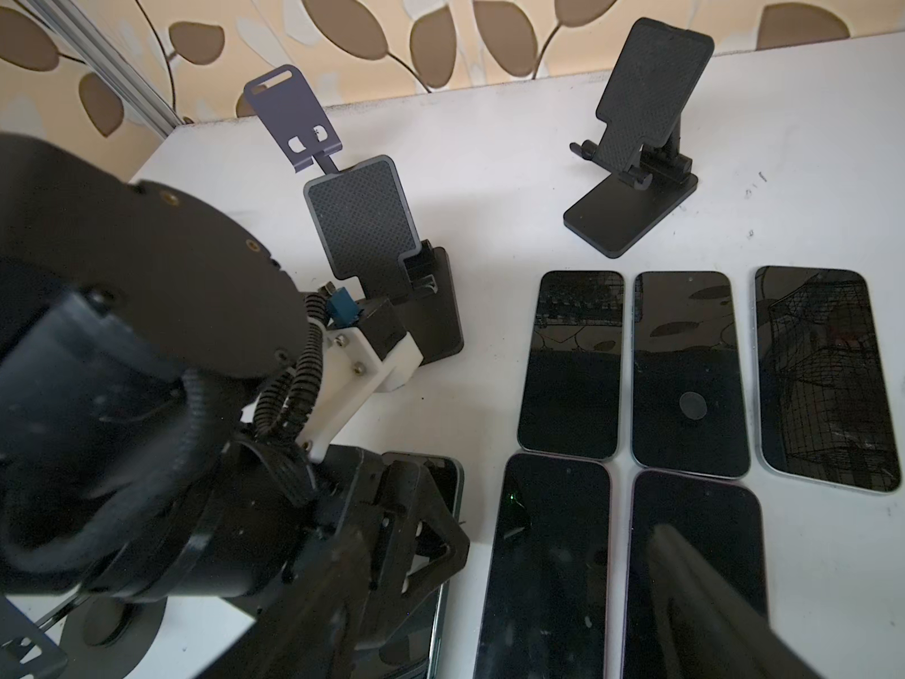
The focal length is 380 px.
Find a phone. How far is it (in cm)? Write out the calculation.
Pixel: (542, 626)
Endpoints: (490, 565), (607, 569)
Span in the image = sqrt((607 - 490)^2 + (569 - 565)^2) = 117 px
Real span: about 7.0 cm
Depth = focal length * real span / span in the image = 380 * 7.0 / 117 = 22.7 cm
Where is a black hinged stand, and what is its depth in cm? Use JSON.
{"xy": [662, 60], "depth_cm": 27.3}
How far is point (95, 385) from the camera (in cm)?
8.1
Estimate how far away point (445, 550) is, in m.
0.21
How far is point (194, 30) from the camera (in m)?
0.56
